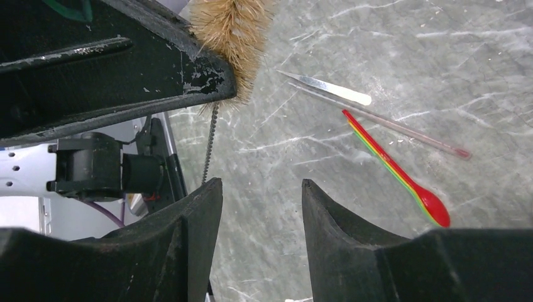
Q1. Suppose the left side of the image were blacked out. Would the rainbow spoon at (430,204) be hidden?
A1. No.

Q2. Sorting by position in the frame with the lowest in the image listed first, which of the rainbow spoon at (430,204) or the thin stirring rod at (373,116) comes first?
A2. The rainbow spoon.

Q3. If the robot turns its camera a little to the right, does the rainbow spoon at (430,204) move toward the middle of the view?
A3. Yes.

